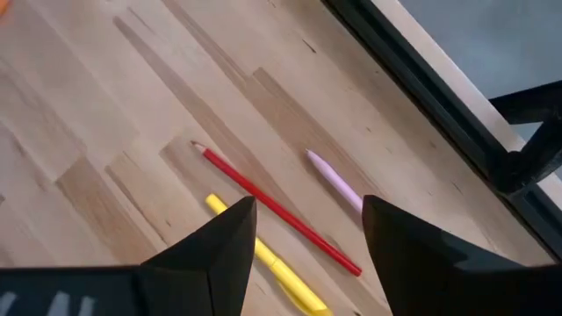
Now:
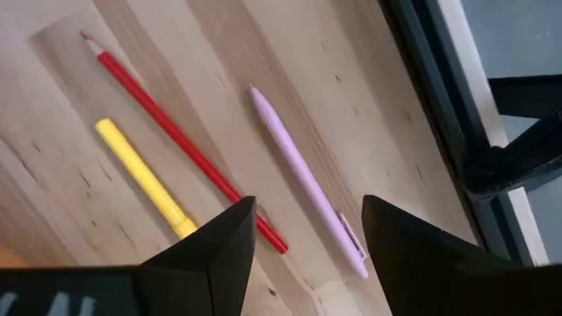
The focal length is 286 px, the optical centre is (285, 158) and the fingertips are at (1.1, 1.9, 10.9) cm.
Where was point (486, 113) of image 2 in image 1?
[496, 128]
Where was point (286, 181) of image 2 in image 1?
[348, 215]
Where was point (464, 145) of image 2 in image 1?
[485, 157]
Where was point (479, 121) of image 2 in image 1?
[490, 136]
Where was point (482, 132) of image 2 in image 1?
[497, 144]
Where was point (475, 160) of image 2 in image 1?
[497, 167]
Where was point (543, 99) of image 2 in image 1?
[545, 104]
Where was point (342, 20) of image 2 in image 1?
[360, 88]
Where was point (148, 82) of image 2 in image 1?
[236, 163]
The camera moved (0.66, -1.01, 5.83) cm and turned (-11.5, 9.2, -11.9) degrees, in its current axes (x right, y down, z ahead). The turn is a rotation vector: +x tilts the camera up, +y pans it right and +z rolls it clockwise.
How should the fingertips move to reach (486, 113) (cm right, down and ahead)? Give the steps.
Same point in image 1: (496, 128)
Lens distortion: small
Without the rotation = (496, 128) rotated by (11.5, -9.2, 11.9) degrees = (444, 112)
Shift in x = 444 − 486 = -42 px
Pixels from centre = 444 − 285 = 159 px
Depth = (focal length × move right − pixels from centre × move ahead) ÷ shift = (286 × 0.66 − 159 × 5.83) ÷ (-42) = (188.76 − 926.97) ÷ (-42) = -738.21 ÷ (-42) = 17.6 cm
Right of the camera = (x − centre x) × depth ÷ focal length = (486 − 285) × 17.6 ÷ 286 = 12.4 cm
Down from the camera = (y − centre y) × depth ÷ focal length = (113 − 158) × 17.6 ÷ 286 = -2.8 cm
Offset = (right, down, depth) − fingertips = (12.4, -2.8, 17.6) − (1.1, 1.9, 10.9) = (11.3, -4.7, 6.7) cm
Between the fingers? no
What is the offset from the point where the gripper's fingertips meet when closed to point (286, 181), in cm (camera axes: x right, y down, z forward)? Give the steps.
Same point in image 1: (348, 215)
Lens distortion: small
Without the rotation = (348, 215) rotated by (11.5, -9.2, 11.9) degrees = (294, 163)
Shift in y = 163 − 181 = -18 px
Pixels from centre = 163 − 158 = 5 px
Depth = (focal length × move down − pixels from centre × move ahead) ÷ shift = (286 × (-1.01) − 5 × 5.83) ÷ (-18) = (-288.86 − 29.15) ÷ (-18) = -318.01 ÷ (-18) = 17.7 cm
Right of the camera = (x − centre x) × depth ÷ focal length = (286 − 285) × 17.7 ÷ 286 = 0.1 cm
Down from the camera = (y − centre y) × depth ÷ focal length = (181 − 158) × 17.7 ÷ 286 = 1.4 cm
Offset = (right, down, depth) − fingertips = (0.1, 1.4, 17.7) − (1.1, 1.9, 10.9) = (-1.0, -0.5, 6.8) cm
Between the fingers? no
